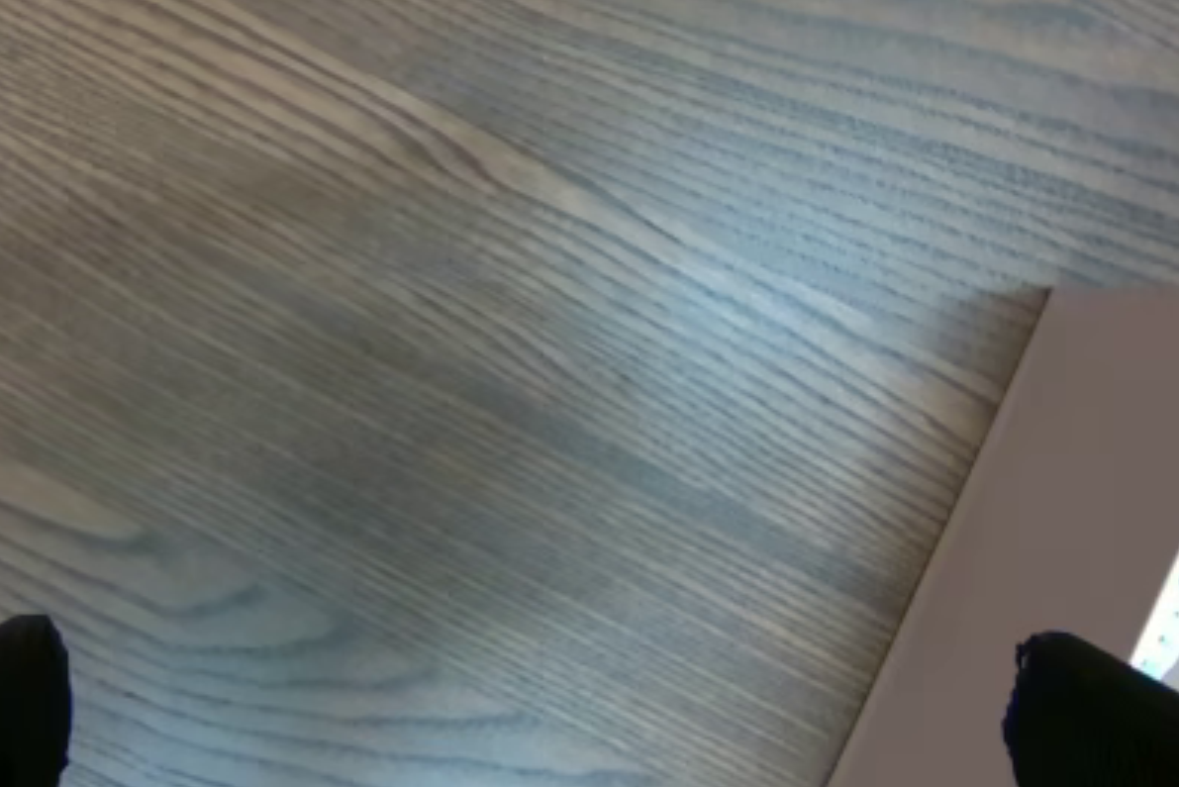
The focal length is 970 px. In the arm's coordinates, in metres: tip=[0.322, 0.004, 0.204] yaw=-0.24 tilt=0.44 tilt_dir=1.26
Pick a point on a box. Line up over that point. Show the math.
Box: at (1153, 366)
Spot straight below the gripper: (524, 422)
Error right in the image ≈ 0.159 m
Error up in the image ≈ 0.022 m
Image right, in the arm's axes = (cos(yaw), sin(yaw)) = (cos(-0.24), sin(-0.24)) = (0.971, -0.238)
Image up, in the arm's axes = (-sin(yaw), cos(yaw)) = (0.238, 0.971)
Move = error right * image right + error up * image up = 0.159 * (0.971, -0.238) + 0.022 * (0.238, 0.971) = (0.160, -0.016) m
Target = tip + move = (0.322, 0.004) + (0.160, -0.016) = (0.482, -0.012) m
Length of the move = sqrt(0.160^2 + (-0.016)^2) = 0.161 m
Lined up to begin with (within 0.02 m)? 0.161 >= 0.02, so no
